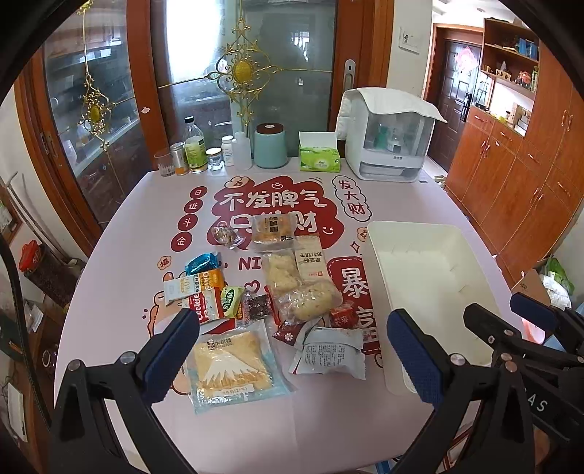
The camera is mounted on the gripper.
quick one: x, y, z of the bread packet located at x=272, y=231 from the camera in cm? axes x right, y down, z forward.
(-3.5, -3.1, 44.2)
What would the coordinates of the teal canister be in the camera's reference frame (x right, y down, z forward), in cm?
(-6.3, -28.9, 66.6)
